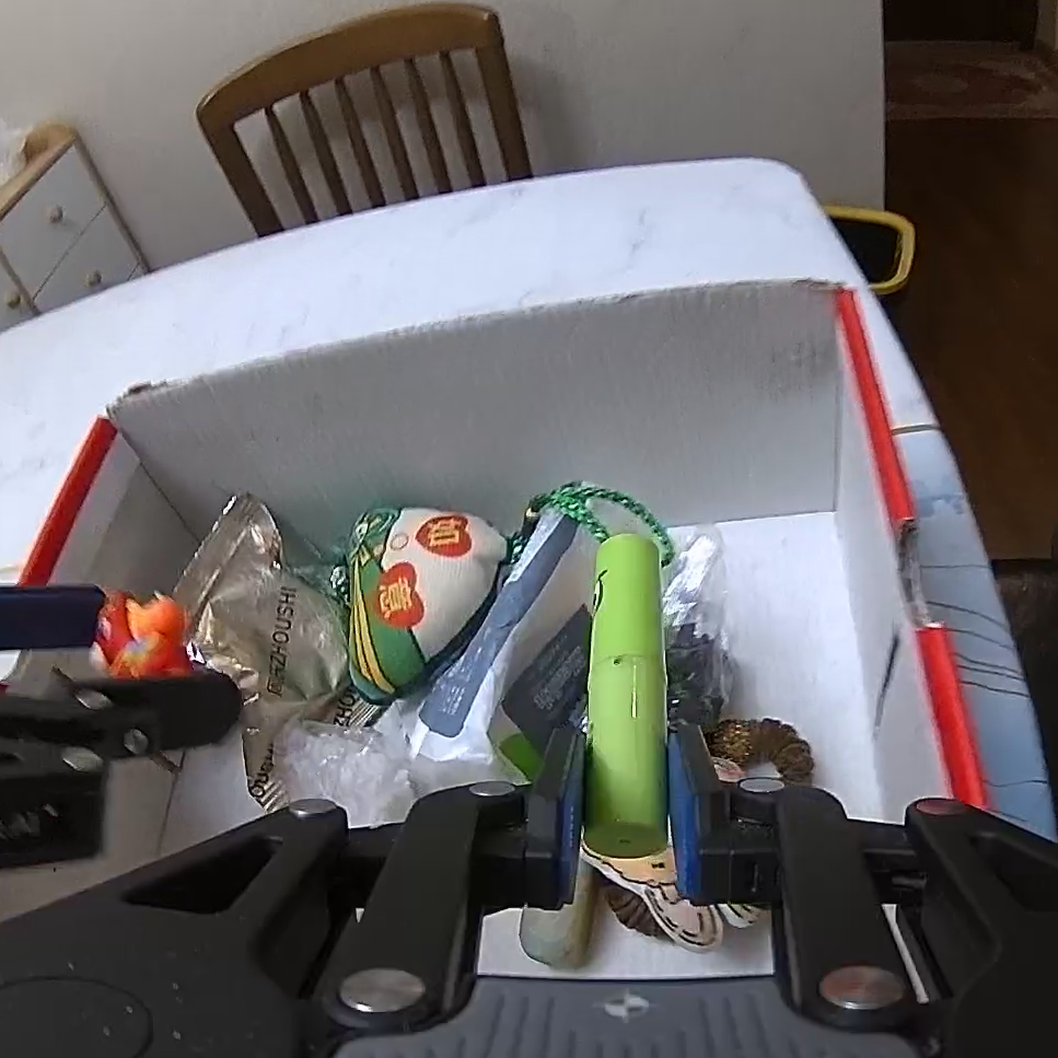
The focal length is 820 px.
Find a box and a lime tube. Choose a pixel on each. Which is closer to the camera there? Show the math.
Box: at (737, 408), depth ~ 27.7 cm
Lime tube: at (628, 671), depth ~ 14.9 cm
Depths: 14.9 < 27.7
Closer to the camera: lime tube
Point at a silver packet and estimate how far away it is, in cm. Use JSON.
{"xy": [263, 626], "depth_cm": 28.3}
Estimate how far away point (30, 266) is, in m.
0.922
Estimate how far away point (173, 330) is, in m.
0.509
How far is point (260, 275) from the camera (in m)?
0.527
